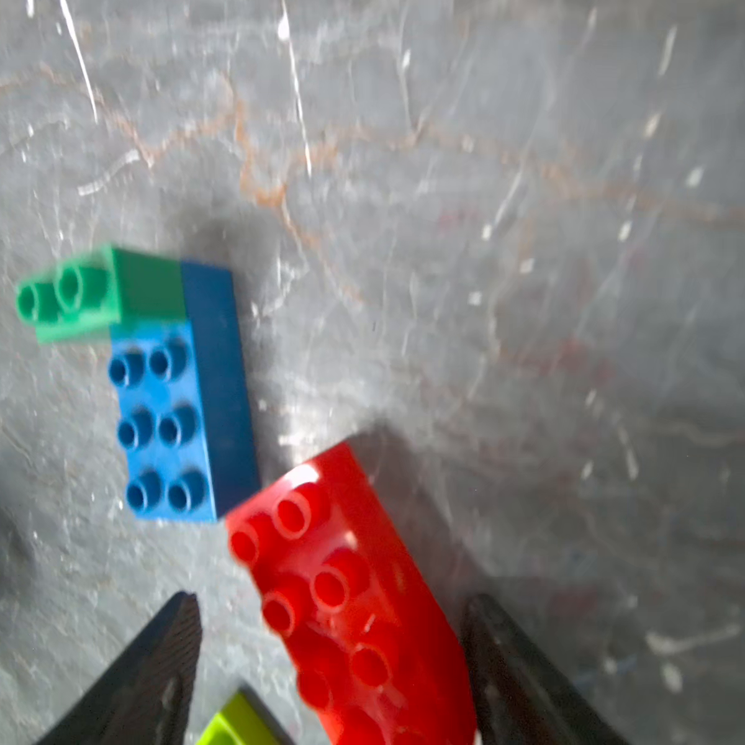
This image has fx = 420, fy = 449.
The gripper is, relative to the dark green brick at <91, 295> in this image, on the right.
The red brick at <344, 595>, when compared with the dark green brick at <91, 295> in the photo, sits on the right.
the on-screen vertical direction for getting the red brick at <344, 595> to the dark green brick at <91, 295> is up
